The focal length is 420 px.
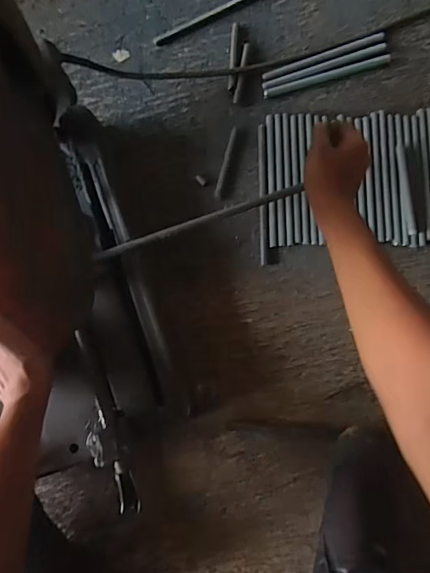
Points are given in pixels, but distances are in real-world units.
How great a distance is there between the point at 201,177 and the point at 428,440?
45.6 cm

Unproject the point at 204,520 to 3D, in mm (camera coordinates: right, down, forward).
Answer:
(-14, 319, 576)

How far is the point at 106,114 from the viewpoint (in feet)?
2.12

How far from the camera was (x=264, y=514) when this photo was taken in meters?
0.57

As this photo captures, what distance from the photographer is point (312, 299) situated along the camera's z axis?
2.008 feet

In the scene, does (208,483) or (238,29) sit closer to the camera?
(208,483)

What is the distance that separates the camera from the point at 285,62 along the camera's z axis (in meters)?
0.66

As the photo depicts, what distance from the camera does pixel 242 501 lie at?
1.900ft

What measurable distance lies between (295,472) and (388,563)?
0.470ft

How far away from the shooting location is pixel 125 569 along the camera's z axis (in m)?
0.57

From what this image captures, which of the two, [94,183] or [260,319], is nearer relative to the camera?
[94,183]

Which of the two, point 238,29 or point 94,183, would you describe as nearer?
point 94,183

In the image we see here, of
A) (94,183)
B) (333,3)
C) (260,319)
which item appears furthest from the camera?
(333,3)

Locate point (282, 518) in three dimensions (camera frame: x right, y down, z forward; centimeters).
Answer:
(9.2, 31.6, 57.3)

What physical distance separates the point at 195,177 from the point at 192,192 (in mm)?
23

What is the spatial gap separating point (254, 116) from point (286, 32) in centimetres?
15.9

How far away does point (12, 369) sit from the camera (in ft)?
1.50

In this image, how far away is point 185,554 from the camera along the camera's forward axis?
570 millimetres

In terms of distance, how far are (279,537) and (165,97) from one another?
0.66 metres

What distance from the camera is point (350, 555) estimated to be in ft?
1.63

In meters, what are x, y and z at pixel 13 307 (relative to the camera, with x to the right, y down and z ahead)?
(-0.087, 0.009, 0.181)

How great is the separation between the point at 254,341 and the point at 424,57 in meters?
0.52

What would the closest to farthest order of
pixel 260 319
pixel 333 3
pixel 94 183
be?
pixel 94 183, pixel 260 319, pixel 333 3
